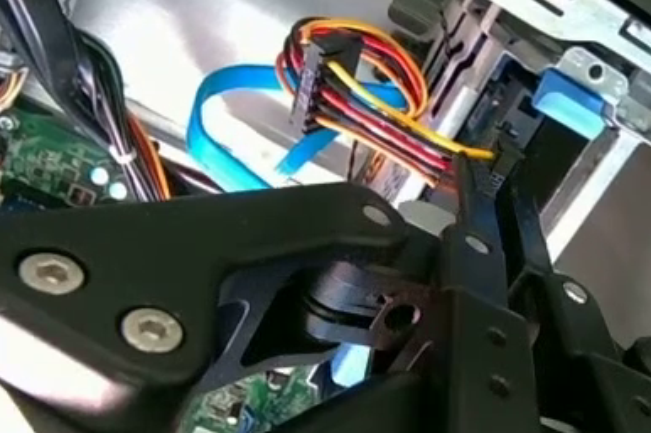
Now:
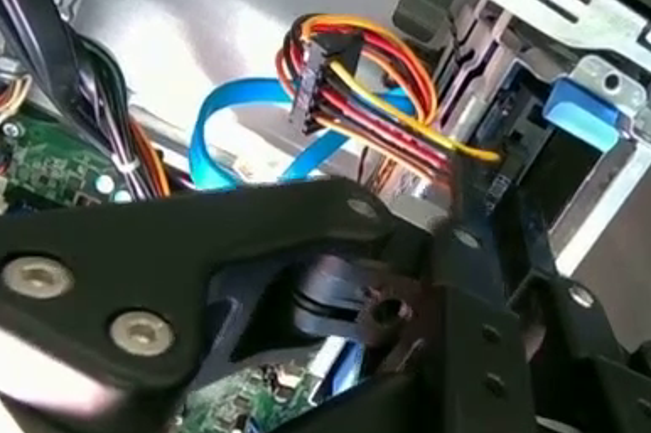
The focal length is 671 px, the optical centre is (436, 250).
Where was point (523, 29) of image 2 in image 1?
[510, 21]
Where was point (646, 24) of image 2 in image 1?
[628, 17]
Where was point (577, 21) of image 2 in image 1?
[562, 14]
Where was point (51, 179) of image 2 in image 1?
[46, 171]
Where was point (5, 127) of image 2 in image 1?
[0, 120]
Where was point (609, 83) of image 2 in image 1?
[593, 73]
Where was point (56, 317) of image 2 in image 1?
on the gripper
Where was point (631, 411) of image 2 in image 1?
on the gripper
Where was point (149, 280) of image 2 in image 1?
on the gripper
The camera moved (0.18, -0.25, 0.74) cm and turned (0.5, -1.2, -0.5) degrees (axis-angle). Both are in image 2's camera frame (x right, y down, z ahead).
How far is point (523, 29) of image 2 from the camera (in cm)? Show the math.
Same point in image 1: (510, 21)
Lens distortion: small
Without the rotation = (510, 21) rotated by (-0.5, 1.2, 0.5) degrees = (526, 28)
Shift in x = 526 - 523 = 3 px, too small to triangulate
Depth ≈ 16.3 cm
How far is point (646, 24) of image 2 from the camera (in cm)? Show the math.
Same point in image 1: (628, 17)
Lens distortion: small
Without the rotation = (628, 17) rotated by (-0.5, 1.2, 0.5) degrees = (645, 24)
Shift in x = 645 - 646 = -1 px, too small to triangulate
Depth ≈ 12.8 cm
